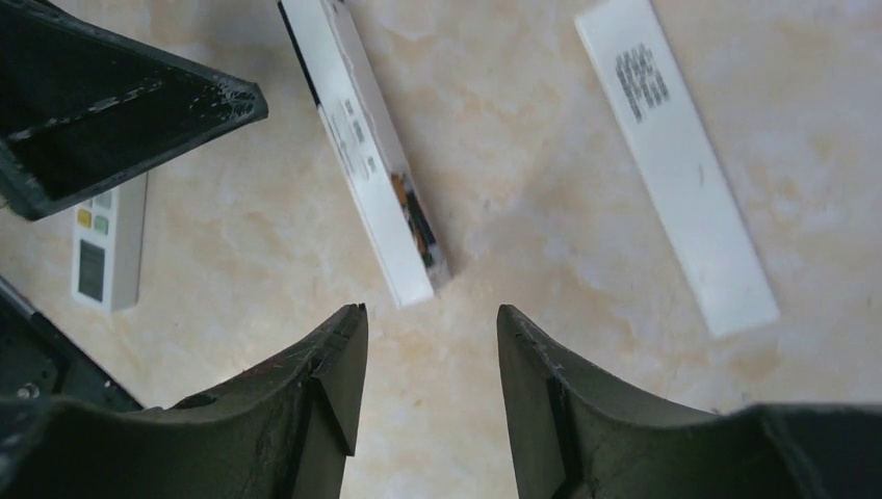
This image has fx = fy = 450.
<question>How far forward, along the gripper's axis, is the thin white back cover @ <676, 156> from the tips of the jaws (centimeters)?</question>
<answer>7.3 centimeters</answer>
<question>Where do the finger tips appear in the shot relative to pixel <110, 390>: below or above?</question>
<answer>above</answer>
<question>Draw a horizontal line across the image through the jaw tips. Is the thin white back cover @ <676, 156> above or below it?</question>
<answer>above</answer>
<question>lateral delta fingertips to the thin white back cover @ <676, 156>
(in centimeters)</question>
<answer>10.4 centimeters to the right</answer>
